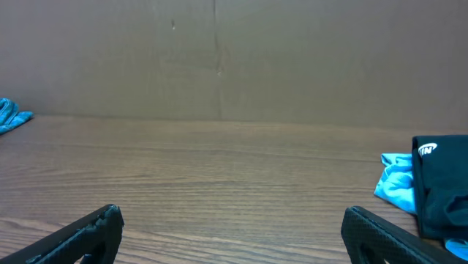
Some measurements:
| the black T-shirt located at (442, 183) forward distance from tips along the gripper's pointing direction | 6.7 inches. |
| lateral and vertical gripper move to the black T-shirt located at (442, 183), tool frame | Right 10.3 inches, down 4.3 inches. |
